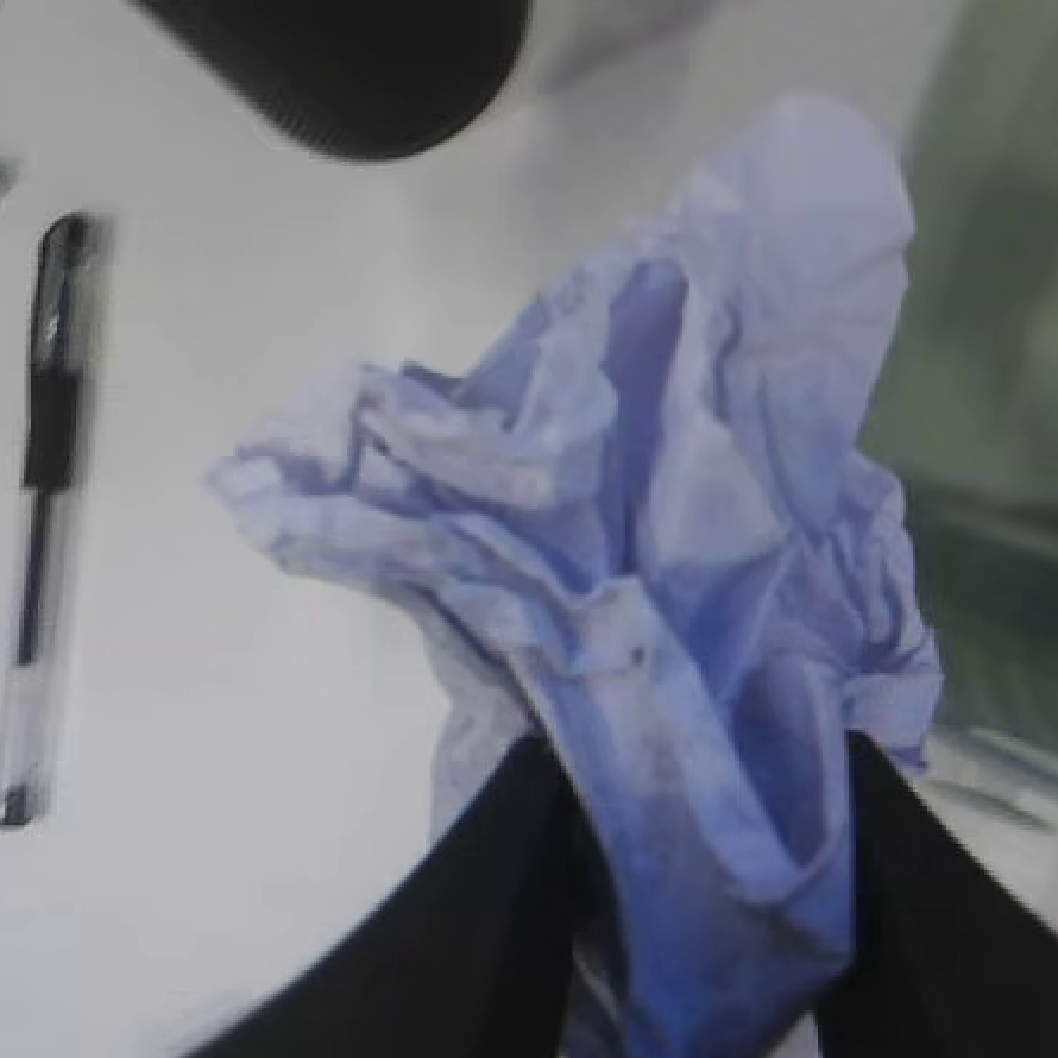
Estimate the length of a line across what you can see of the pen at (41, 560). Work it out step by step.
Real size ~ 15.4 cm
Endpoints: (21, 825), (68, 218)
Size in the image = sqrt((68 - 21)**2 + (825 - 218)**2) = 609 px
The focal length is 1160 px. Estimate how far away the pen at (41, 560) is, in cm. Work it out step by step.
Distance = focal length * real size / size in the image = 1160 * 15.4 / 609 = 29.3 cm
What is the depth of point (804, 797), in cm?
9.9
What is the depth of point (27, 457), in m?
0.299
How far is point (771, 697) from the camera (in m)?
0.103
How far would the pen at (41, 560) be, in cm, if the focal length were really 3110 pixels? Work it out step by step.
Distance = focal length * real size / size in the image = 3110 * 15.4 / 609 = 78.6 cm
